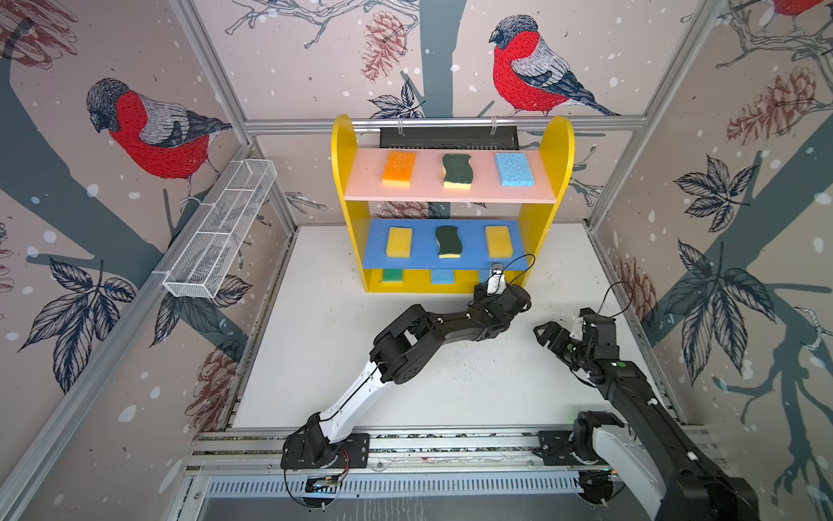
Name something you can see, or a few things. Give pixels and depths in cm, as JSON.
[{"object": "yellow sponge front", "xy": [500, 245], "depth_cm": 94.3}, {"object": "green topped yellow sponge", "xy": [390, 275], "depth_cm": 105.1}, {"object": "yellow sponge", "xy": [398, 246], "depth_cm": 94.5}]
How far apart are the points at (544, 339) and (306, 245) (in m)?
0.867
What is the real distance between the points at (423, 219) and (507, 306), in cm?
59.8
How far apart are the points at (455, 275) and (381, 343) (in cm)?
49.3
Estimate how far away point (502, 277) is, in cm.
86.2
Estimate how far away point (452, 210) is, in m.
1.239
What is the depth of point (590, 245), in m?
1.168
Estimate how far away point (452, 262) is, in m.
0.936
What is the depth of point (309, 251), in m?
1.159
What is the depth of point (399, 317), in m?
0.609
